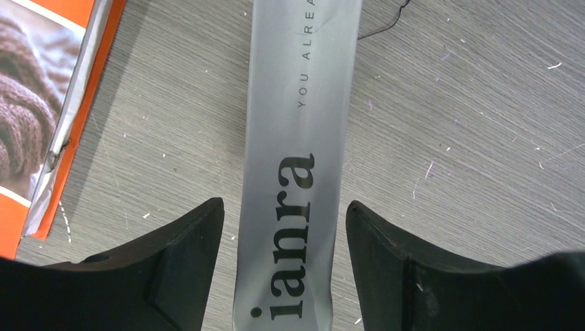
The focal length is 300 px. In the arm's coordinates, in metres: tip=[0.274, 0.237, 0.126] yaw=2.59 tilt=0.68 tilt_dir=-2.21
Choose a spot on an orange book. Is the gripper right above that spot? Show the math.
Orange book: pixel (57, 32)
Spot straight below the gripper: (282, 205)
Offset right in the picture ≈ -0.142 m
Offset up in the picture ≈ 0.096 m
Picture right, in the arm's axes = (cos(yaw), sin(yaw)) = (cos(2.59), sin(2.59)) = (-0.852, 0.524)
Picture up, in the arm's axes = (-sin(yaw), cos(yaw)) = (-0.524, -0.852)
Move = offset right * picture right + offset up * picture up = -0.142 * (-0.852, 0.524) + 0.096 * (-0.524, -0.852) = (0.071, -0.156) m
Goal = tip + move = (0.274, 0.237) + (0.071, -0.156) = (0.345, 0.081) m
Distance to move = sqrt(0.071^2 + (-0.156)^2) = 0.171 m
Lined up (within 0.02 m)? 0.171 >= 0.02, so no
